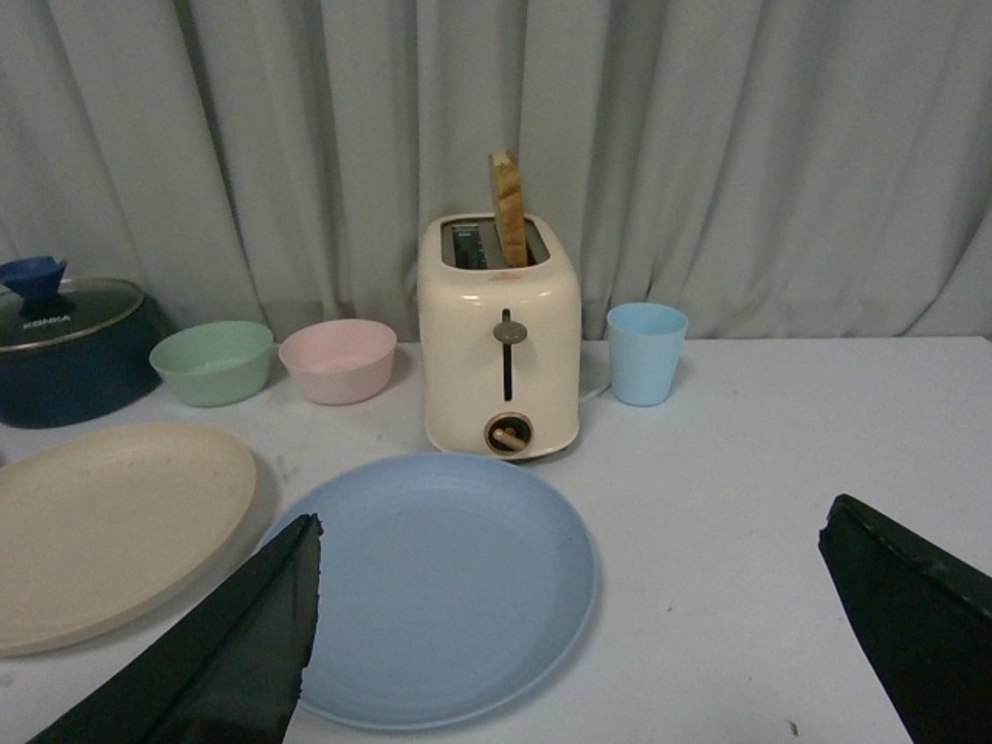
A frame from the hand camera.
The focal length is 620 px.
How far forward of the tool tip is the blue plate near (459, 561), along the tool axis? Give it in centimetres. 23.6 centimetres.
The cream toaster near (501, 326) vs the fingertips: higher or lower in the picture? Higher.
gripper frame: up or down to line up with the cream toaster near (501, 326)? Down.
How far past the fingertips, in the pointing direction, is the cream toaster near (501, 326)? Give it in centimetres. 33.7 centimetres.
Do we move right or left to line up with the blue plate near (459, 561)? Left.
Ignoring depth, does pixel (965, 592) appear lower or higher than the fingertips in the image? Lower.
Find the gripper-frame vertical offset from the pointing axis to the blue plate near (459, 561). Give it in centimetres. Down: 25.9 centimetres.
